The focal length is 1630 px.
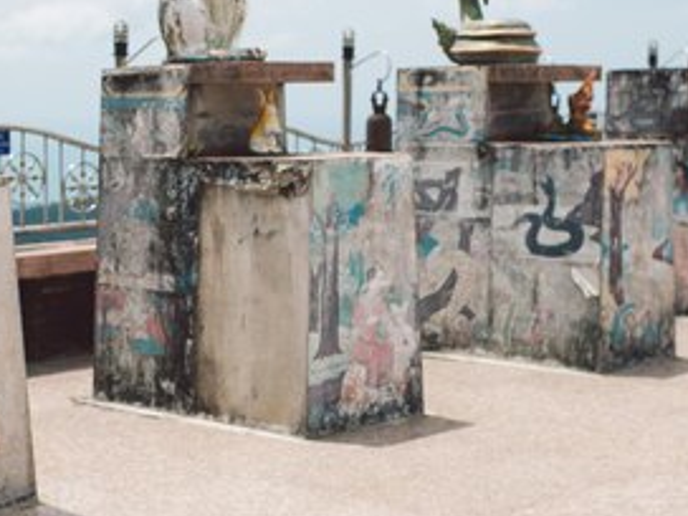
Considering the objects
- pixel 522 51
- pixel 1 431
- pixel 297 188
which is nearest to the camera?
pixel 1 431

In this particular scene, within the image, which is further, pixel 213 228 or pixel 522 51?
pixel 522 51

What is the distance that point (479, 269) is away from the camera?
1041cm

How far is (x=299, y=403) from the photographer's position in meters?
7.99

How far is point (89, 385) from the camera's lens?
953cm

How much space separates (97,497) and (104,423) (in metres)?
1.55

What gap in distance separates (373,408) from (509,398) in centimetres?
110

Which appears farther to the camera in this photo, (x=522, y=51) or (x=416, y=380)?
(x=522, y=51)

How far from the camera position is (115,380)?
8.84 m

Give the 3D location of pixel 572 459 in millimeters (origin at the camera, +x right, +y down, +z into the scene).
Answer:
(1062, 935, 7613)

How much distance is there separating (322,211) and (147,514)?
2.08m

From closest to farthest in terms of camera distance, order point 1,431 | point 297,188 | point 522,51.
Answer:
point 1,431
point 297,188
point 522,51

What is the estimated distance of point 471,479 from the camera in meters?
7.20

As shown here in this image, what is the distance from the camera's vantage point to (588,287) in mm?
9920

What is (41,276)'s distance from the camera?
34.4 feet

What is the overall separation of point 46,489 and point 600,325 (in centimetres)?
410

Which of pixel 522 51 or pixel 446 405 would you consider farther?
pixel 522 51

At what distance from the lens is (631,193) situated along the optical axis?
10.1m

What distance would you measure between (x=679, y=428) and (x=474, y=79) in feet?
10.00

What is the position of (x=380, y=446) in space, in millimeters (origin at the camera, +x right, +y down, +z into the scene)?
(177, 911, 7864)

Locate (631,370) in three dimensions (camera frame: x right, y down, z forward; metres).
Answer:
(1.75, 0.69, 10.02)

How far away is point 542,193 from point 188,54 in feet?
8.66

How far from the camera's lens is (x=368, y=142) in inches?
610
